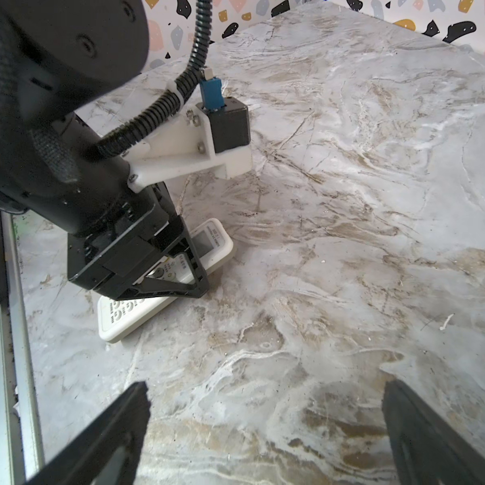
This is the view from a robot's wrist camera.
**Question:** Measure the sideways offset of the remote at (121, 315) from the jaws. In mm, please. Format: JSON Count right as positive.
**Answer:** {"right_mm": -123}

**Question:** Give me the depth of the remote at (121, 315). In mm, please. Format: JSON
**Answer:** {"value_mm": 234}

